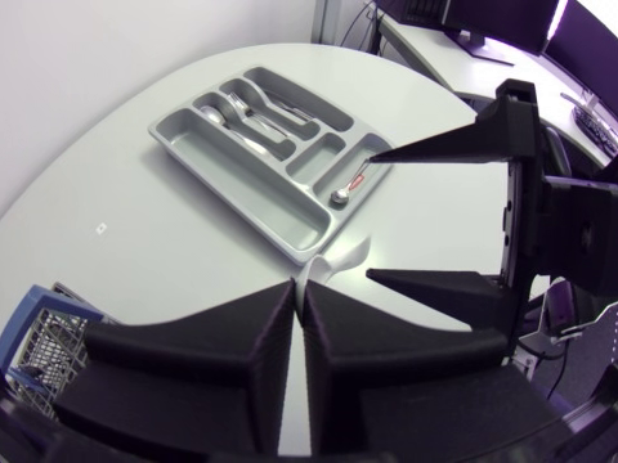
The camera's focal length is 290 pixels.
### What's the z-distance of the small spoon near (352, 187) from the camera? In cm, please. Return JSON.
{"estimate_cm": 47.3}

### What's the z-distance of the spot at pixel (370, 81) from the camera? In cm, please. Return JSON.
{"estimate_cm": 65.4}

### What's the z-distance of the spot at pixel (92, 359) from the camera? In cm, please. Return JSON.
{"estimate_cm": 3.9}

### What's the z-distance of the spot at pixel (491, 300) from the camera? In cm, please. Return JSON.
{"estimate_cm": 13.4}

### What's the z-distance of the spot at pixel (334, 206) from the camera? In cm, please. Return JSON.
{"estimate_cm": 45.0}

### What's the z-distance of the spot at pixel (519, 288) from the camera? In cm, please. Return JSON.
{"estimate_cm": 13.1}

